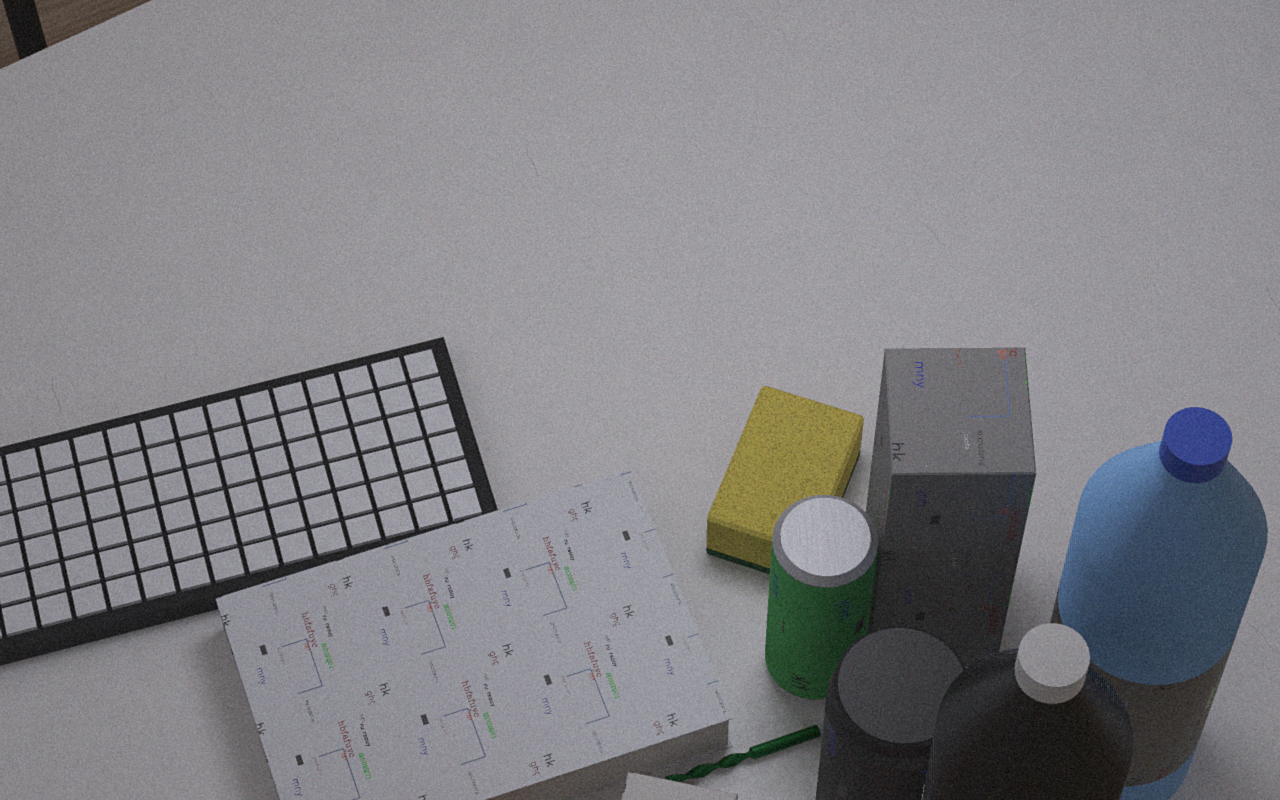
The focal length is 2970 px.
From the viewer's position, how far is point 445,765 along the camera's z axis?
5.015ft

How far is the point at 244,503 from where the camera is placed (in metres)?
1.63

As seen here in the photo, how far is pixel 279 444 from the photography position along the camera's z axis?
65.21 inches

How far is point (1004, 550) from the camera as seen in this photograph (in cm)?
148.6

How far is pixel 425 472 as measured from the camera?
1643 mm

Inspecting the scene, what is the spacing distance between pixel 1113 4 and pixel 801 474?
0.42 meters

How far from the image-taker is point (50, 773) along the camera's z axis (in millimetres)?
1566

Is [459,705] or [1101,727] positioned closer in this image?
[1101,727]

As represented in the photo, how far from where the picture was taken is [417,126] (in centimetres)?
179.1

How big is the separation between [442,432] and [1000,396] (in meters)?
0.36

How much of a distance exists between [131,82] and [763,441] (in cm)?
47.3

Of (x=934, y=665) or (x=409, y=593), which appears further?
(x=409, y=593)

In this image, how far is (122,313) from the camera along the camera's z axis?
5.645 ft

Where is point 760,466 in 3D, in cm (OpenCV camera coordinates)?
(6.6, 3.6, 161.7)

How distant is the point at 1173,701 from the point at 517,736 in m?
0.34

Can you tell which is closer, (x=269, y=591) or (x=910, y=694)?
(x=910, y=694)

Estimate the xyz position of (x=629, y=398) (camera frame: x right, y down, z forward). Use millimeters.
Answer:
(-6, -1, 1688)

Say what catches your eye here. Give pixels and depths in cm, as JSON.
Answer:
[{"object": "bottle", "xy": [1164, 585], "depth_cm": 134.6}]
